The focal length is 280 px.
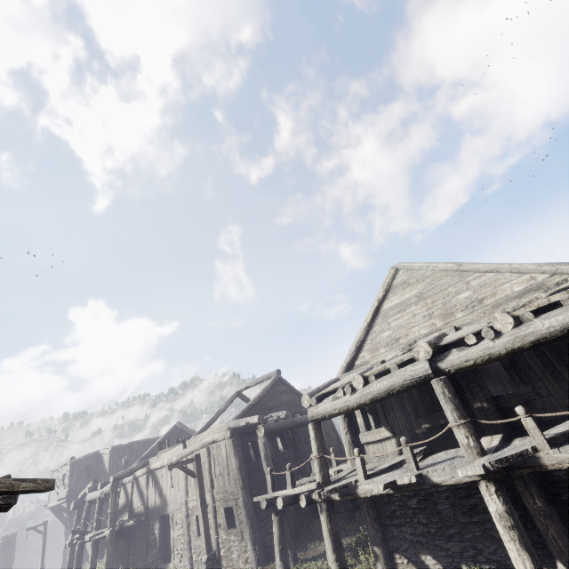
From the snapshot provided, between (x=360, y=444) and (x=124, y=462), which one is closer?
(x=360, y=444)

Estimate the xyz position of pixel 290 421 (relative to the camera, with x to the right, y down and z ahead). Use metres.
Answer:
(0.31, 7.45, 15.43)

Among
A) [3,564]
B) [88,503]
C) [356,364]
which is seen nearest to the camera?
[356,364]

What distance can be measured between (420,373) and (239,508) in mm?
11662

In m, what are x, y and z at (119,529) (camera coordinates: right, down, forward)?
(-10.52, 15.63, 18.16)

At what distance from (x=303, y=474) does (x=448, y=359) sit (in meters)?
13.6

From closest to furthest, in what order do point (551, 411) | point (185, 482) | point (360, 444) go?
point (551, 411) → point (360, 444) → point (185, 482)

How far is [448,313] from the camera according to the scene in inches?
374

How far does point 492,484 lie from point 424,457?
245cm

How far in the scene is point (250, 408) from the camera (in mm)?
16891

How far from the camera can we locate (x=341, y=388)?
9203 mm

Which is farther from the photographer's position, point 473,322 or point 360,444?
point 360,444

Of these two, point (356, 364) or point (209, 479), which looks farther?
point (209, 479)

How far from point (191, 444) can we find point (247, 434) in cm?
407

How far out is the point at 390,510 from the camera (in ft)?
29.8

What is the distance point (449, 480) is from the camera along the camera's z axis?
6.27 m

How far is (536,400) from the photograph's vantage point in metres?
7.41

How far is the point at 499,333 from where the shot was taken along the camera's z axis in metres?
6.59

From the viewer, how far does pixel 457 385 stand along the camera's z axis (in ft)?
28.2

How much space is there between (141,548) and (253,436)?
1094 centimetres

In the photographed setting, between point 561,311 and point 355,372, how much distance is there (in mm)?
6714

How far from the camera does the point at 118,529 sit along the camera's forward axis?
18203 mm

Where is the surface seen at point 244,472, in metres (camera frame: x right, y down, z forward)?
(-1.94, 9.23, 13.97)
